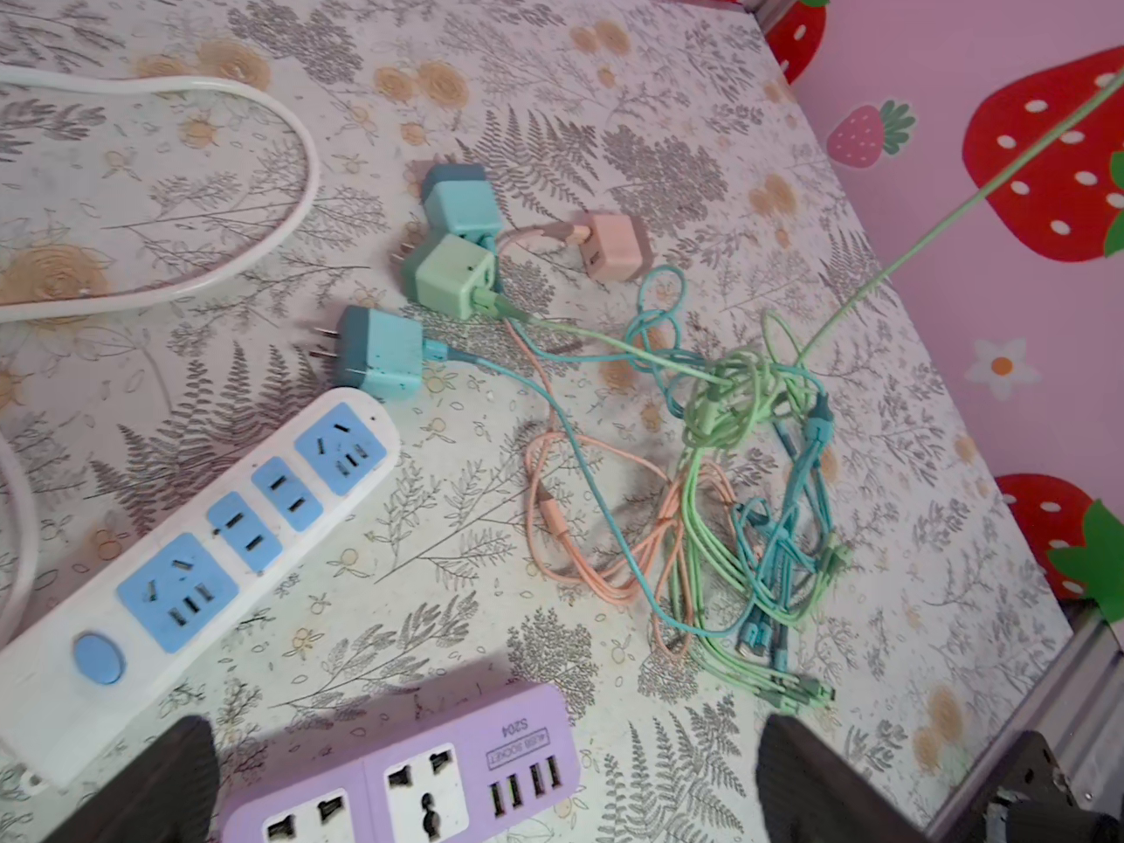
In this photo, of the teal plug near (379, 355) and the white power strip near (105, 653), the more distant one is the teal plug.
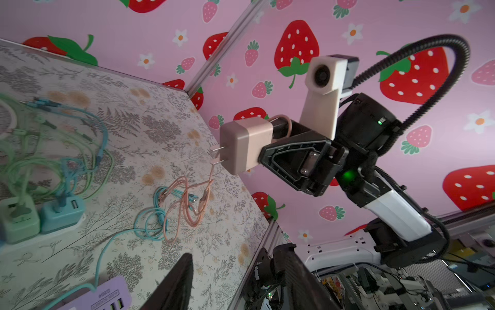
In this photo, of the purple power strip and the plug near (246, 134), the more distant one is the purple power strip.
